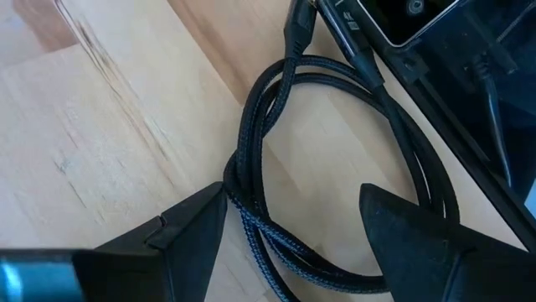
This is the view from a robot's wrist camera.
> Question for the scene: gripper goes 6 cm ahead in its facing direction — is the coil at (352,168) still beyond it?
No.
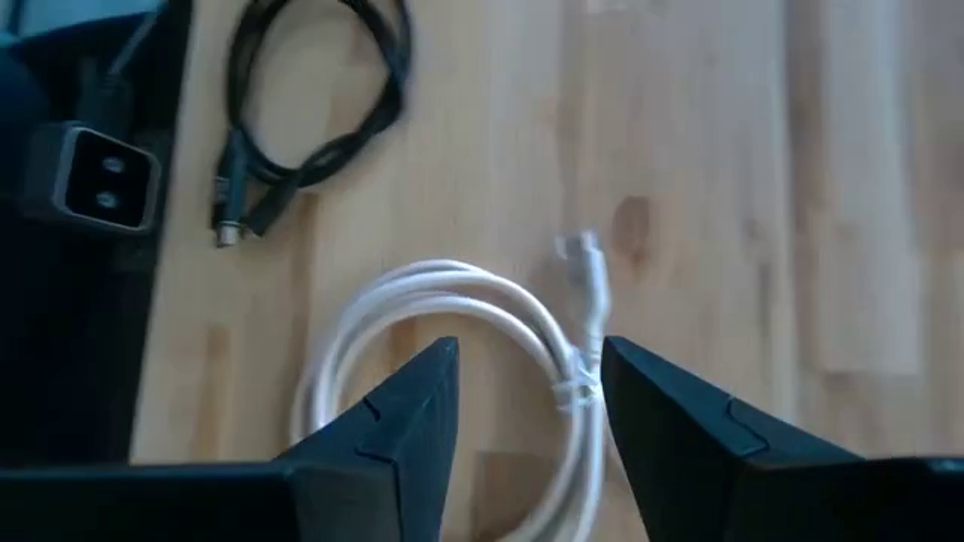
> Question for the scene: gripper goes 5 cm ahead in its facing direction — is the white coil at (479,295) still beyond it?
Yes.
